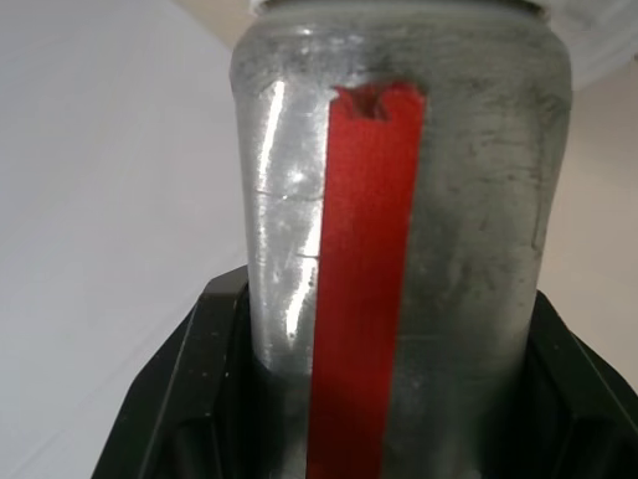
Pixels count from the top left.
**How far is pixel (327,108) from me, looking through this camera? I need it in centimeters.**
5.6 centimeters

**What distance is pixel (521,19) from the camera at? I need it in centimeters.**
5.7 centimeters

**How long would a straight line from pixel (293,397) to pixel (541,372) be? I need it in centimeters.**
3.3 centimeters

